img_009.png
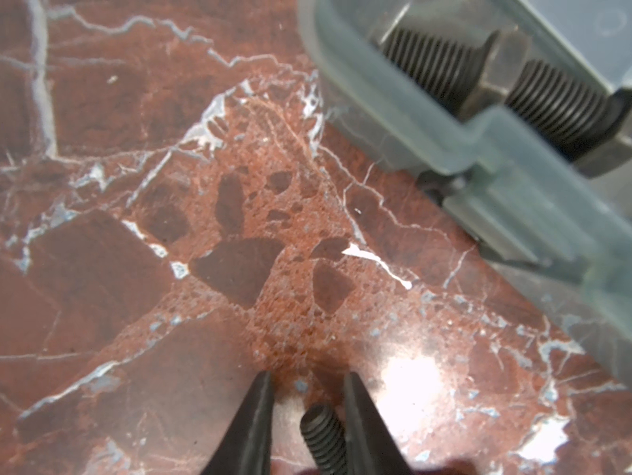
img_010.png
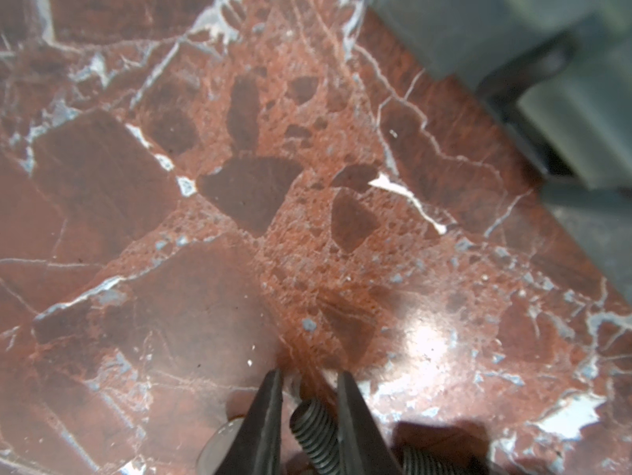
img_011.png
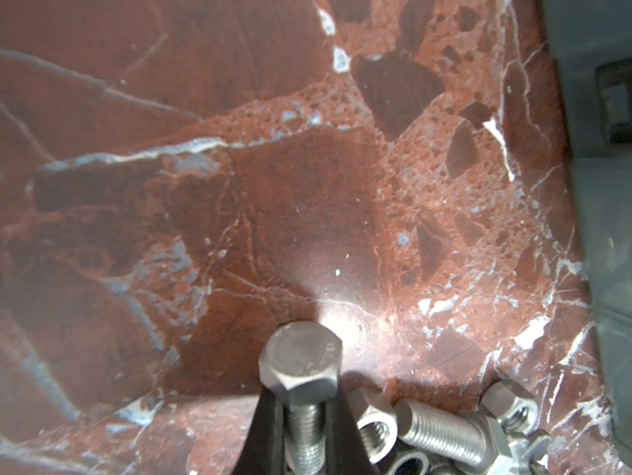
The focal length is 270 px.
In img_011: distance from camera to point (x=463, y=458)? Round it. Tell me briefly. The depth of point (x=463, y=458) is 5 inches.
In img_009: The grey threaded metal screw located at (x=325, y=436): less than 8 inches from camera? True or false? True.
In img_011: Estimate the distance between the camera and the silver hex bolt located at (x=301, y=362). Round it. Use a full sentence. In camera coordinates, the silver hex bolt located at (x=301, y=362) has a depth of 3 inches.
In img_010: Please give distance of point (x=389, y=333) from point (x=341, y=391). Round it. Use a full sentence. The actual distance between point (x=389, y=333) and point (x=341, y=391) is close to 1 inch.
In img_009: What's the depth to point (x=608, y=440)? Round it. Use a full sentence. From where the picture was taken, point (x=608, y=440) is about 4 inches away.
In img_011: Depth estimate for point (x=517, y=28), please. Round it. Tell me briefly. Point (x=517, y=28) has a depth from the camera of 4 inches.
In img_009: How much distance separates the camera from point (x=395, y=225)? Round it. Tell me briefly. The range from the camera to point (x=395, y=225) is 4 inches.
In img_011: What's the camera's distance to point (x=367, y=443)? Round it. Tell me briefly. The camera sees point (x=367, y=443) at a depth of 4 inches.
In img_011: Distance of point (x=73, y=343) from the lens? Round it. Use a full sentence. Seen from the camera, point (x=73, y=343) lies at a depth of 3 inches.
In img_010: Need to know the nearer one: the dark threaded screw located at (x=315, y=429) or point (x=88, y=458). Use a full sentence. Of the dark threaded screw located at (x=315, y=429) and point (x=88, y=458), nearest the camera position is the dark threaded screw located at (x=315, y=429).
